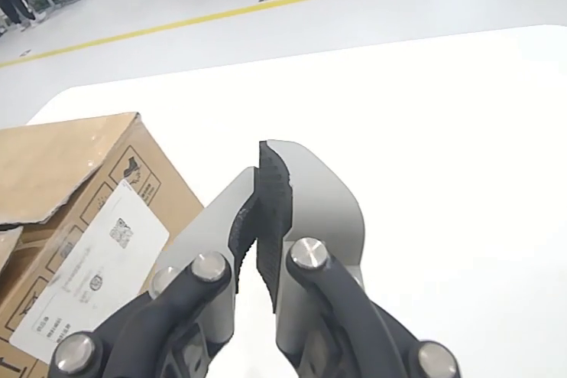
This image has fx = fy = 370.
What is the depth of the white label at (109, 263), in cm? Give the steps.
Actual size ≈ 12.5 cm
Edges: (40, 359), (149, 209)
Size in pixels = √((149 - 40)² + (359 - 209)²) = 185 px
Depth = focal length × actual size / size in pixels = 370 × 12.5 / 185 = 25.0 cm
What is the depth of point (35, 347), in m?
0.217
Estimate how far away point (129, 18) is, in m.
3.119
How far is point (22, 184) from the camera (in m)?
0.280
